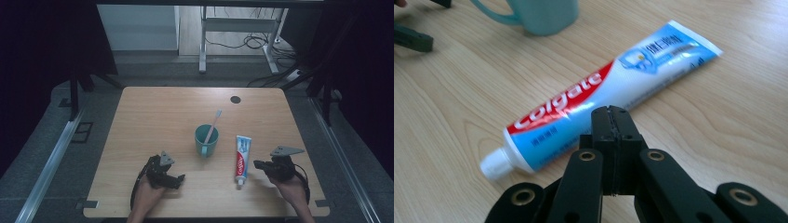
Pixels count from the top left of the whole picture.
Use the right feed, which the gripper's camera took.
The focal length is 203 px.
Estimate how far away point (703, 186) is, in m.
0.134
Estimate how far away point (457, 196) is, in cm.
15.2
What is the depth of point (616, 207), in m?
0.135
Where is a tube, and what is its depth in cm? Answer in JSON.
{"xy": [598, 97], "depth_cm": 14.3}
